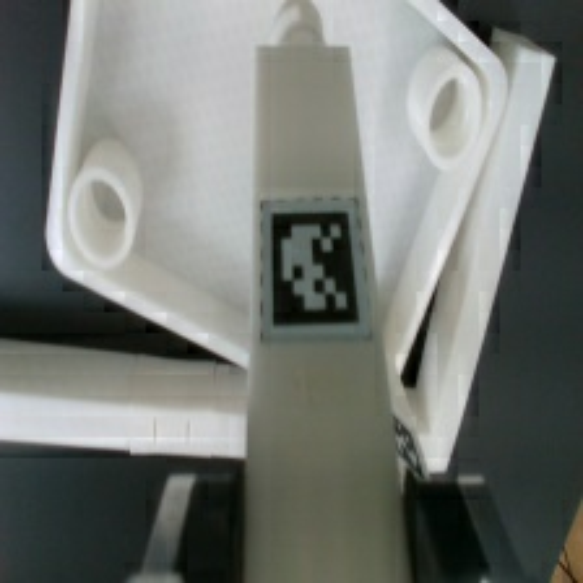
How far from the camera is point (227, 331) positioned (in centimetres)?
25.9

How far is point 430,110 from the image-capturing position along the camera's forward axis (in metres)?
0.225

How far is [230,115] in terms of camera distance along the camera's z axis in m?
0.239

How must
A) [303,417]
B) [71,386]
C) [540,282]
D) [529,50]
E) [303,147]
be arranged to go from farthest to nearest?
[540,282] > [71,386] > [529,50] > [303,147] > [303,417]

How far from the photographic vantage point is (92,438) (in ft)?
0.840

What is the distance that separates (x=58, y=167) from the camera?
0.208 m

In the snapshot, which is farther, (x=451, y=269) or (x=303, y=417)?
(x=451, y=269)

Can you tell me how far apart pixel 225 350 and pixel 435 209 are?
0.142 metres

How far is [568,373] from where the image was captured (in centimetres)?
32.9

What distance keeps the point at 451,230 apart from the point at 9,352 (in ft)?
0.906

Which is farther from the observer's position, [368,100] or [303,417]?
[368,100]

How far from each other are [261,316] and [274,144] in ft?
0.094

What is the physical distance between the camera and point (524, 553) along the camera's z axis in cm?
38.6

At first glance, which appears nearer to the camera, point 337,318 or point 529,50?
point 337,318

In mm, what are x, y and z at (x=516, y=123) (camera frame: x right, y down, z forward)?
(124, -52, 232)

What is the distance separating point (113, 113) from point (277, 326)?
0.185m

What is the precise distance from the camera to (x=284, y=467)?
76 mm

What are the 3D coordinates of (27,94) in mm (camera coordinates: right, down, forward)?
(-146, -59, 224)

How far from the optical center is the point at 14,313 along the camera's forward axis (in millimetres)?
259

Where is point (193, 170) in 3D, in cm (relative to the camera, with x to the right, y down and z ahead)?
(-6.1, -3.9, 24.5)

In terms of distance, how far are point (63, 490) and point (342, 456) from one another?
11.62 inches

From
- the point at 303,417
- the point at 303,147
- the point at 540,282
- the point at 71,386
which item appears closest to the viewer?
the point at 303,417
